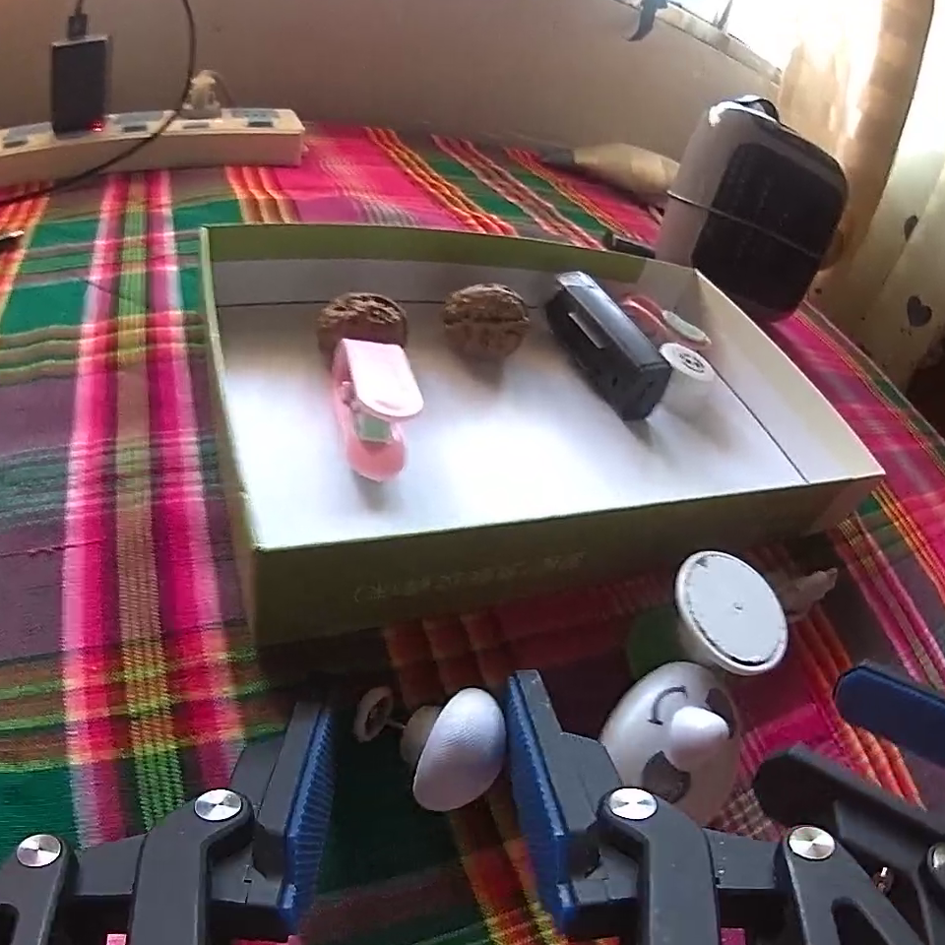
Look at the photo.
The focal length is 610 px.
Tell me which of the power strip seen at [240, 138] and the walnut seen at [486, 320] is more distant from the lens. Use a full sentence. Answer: Depth comparison of the power strip seen at [240, 138] and the walnut seen at [486, 320]: the farther is the power strip.
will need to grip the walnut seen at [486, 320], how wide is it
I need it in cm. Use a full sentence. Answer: A gripper closing on the walnut seen at [486, 320] needs an opening of about 3.2 centimeters.
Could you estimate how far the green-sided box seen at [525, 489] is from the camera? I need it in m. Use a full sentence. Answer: The green-sided box seen at [525, 489] lies at roughly 0.185 meters from the camera.
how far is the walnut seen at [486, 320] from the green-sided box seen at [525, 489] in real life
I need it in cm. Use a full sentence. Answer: The walnut seen at [486, 320] lies at a distance from the green-sided box seen at [525, 489] of about 6.7 centimeters.
